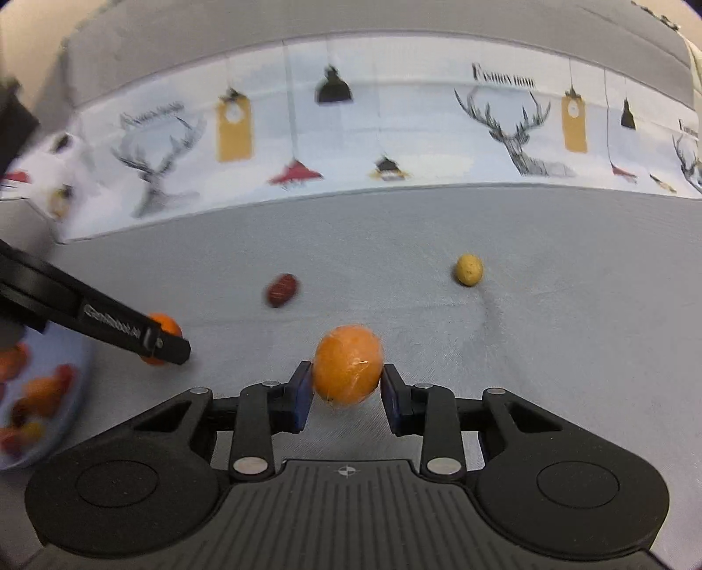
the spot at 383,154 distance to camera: 46.5 cm
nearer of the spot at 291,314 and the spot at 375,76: The spot at 291,314
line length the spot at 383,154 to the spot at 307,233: 20.8 cm
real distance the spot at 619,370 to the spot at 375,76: 49.9 cm
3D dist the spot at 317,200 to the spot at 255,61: 27.6 cm
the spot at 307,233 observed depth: 35.3 cm
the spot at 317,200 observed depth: 40.4 cm
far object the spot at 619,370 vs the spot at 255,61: The spot at 255,61
